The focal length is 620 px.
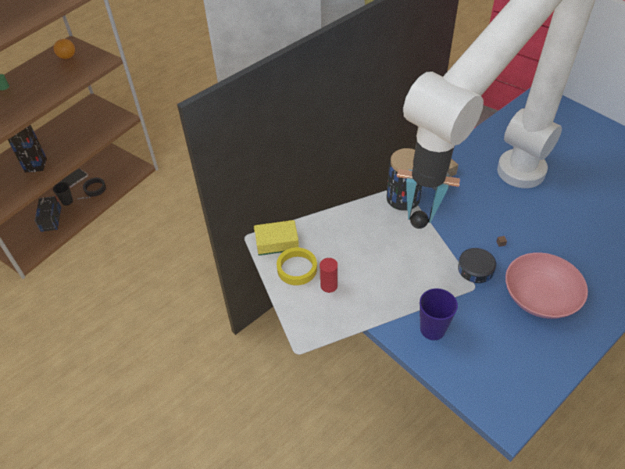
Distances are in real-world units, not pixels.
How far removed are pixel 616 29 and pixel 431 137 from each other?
890 mm

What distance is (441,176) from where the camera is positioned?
1.189 metres

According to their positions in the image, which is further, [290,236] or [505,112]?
[505,112]

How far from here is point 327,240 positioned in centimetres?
154.0

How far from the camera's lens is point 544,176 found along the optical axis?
163.0 centimetres

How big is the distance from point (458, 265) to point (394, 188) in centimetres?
24.9

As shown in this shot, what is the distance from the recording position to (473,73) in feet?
3.557

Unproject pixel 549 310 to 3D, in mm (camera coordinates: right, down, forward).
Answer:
(530, 170, 1382)

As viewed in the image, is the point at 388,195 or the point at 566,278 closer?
the point at 566,278

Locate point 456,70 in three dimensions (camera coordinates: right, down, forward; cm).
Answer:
(25.5, -28.9, 109.2)

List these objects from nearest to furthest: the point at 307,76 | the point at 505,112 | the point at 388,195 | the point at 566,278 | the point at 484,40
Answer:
the point at 484,40 < the point at 566,278 < the point at 388,195 < the point at 307,76 < the point at 505,112

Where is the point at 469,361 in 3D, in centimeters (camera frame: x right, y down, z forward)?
(33.2, 26.9, 131.1)

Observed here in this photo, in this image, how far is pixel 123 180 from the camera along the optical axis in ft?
9.042

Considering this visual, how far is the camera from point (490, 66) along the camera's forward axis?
1.092 meters

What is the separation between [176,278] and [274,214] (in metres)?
0.641

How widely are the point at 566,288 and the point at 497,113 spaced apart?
649 mm

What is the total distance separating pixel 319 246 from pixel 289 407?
758 millimetres

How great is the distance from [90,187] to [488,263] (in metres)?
1.924

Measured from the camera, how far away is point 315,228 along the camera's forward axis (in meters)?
1.566

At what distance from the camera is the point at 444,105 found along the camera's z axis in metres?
1.056

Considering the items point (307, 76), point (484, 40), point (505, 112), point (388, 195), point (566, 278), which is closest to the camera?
point (484, 40)

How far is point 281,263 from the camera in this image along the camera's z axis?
1.481 m

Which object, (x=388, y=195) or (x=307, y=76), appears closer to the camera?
(x=388, y=195)
